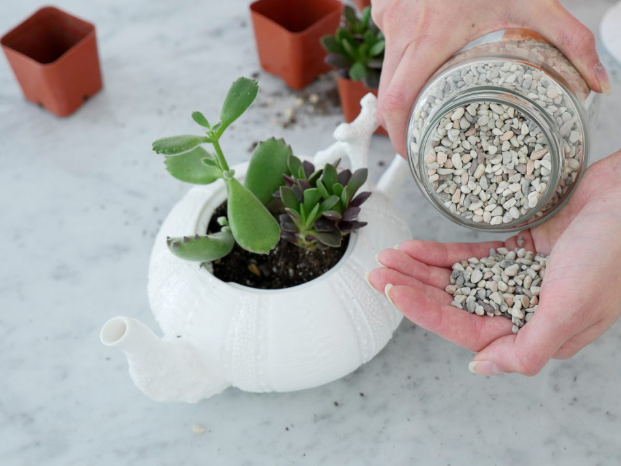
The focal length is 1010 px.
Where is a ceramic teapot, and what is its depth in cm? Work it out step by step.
Position in the image: (264, 317)
Edges: (133, 380), (403, 221)
Size in pixels = sqrt((403 - 133)^2 + (380 - 221)^2) = 313 px
Real size ≈ 17.2 cm
Distance = focal length * real size / size in pixels = 1010 * 17.2 / 313 = 55.5 cm
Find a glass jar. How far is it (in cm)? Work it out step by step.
Position in the image: (501, 133)
Edges: (458, 223), (545, 41)
Size in pixels = sqrt((545 - 458)^2 + (223 - 41)^2) = 202 px
Real size ≈ 11.1 cm
Distance = focal length * real size / size in pixels = 1010 * 11.1 / 202 = 55.5 cm
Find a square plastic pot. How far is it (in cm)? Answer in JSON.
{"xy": [294, 31], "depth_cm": 80.4}
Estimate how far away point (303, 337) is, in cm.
54.4
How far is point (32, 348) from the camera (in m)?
0.636
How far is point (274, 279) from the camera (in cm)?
58.3
